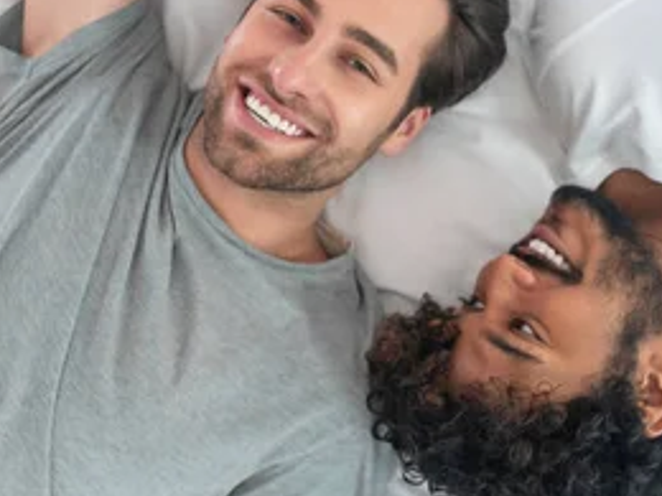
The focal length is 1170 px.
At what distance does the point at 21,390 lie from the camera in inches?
44.9

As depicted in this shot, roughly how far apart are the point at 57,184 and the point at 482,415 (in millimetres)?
489

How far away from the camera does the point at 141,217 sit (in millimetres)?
1219

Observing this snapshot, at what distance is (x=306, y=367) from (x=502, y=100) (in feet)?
1.29

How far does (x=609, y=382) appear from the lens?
3.58 ft

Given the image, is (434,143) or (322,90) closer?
(322,90)

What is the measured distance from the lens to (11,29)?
1.30 m

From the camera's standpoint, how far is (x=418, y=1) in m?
1.17

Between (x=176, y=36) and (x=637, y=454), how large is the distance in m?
0.70

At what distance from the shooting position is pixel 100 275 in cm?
119

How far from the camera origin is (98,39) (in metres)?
1.24

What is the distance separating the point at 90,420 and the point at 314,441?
22 centimetres

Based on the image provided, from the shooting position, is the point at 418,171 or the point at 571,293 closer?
the point at 571,293

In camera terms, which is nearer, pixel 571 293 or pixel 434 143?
pixel 571 293

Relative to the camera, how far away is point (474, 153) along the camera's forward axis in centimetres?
130

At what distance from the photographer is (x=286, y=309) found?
119 cm

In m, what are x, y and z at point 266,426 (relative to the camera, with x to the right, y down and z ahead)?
(-0.06, 0.17, 1.15)

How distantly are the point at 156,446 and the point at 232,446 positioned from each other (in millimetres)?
73

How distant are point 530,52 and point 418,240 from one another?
9.7 inches

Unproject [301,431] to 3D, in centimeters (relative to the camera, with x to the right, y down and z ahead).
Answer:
(-3, 18, 116)

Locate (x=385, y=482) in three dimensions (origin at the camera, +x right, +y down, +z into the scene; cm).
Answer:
(6, 25, 122)
